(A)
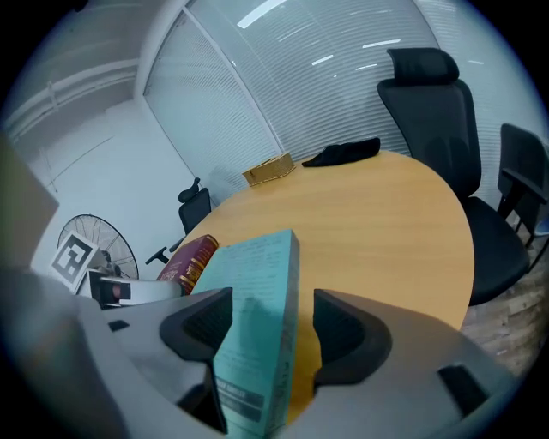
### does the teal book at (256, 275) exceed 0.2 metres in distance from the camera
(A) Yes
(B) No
B

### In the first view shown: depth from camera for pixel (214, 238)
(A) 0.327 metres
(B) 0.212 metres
A

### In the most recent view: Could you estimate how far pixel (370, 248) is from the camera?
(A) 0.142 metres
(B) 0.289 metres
A

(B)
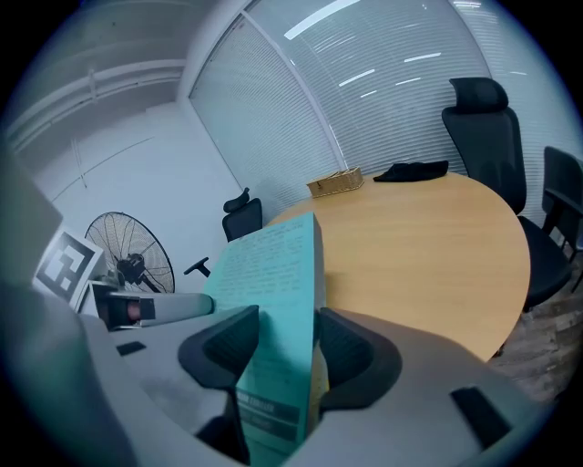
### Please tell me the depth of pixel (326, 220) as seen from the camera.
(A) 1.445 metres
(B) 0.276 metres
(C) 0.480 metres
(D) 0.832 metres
C

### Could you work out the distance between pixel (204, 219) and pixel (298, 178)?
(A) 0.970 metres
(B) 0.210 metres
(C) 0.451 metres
A

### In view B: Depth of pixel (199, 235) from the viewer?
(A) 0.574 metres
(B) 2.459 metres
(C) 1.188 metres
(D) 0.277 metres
C

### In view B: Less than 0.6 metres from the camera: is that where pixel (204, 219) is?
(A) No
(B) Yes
A

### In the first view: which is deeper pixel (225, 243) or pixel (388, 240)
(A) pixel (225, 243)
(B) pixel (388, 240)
A

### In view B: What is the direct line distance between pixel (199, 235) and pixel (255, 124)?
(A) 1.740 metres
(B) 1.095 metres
B

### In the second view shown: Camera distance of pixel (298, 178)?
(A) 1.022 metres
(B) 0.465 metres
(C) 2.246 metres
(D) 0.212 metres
A

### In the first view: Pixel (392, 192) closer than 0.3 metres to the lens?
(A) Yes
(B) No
A

